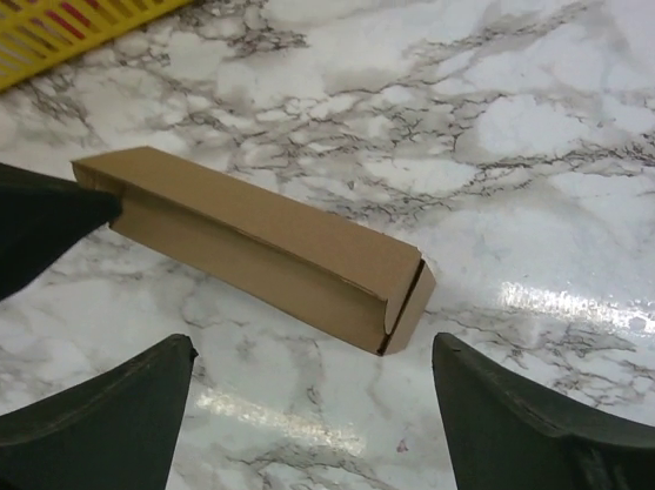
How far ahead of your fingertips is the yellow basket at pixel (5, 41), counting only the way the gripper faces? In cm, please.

30.3 centimeters

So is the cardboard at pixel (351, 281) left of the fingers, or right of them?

Right

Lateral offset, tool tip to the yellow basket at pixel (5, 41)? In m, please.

Left 0.249 meters

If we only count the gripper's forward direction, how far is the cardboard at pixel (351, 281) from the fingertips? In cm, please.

4.7 centimeters

